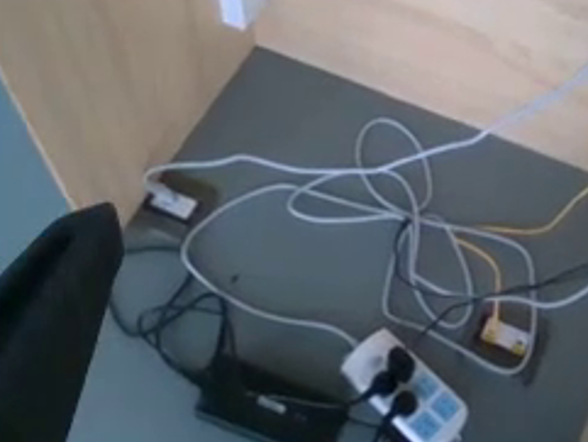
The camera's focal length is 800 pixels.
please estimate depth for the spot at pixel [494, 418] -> ~99.6 cm
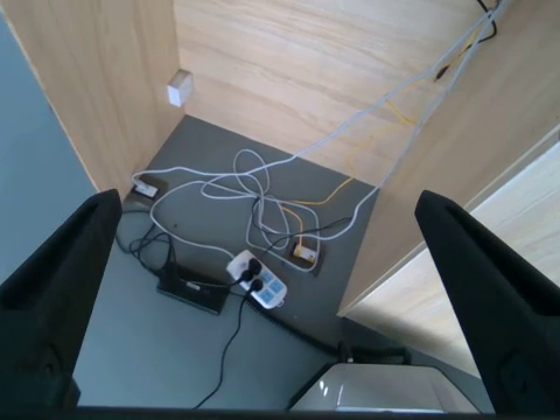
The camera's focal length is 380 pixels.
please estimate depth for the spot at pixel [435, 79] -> ~87.1 cm
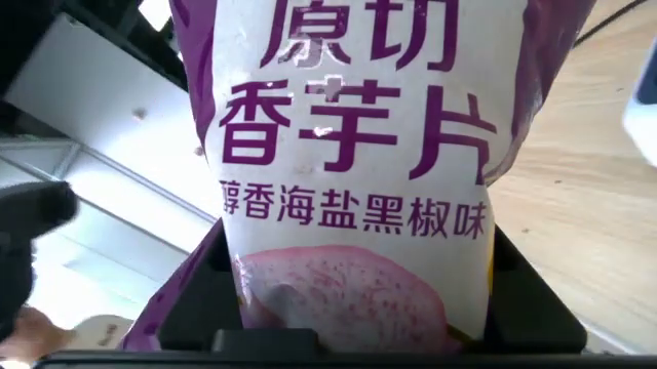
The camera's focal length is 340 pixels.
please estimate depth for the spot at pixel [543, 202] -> ~29.4 cm
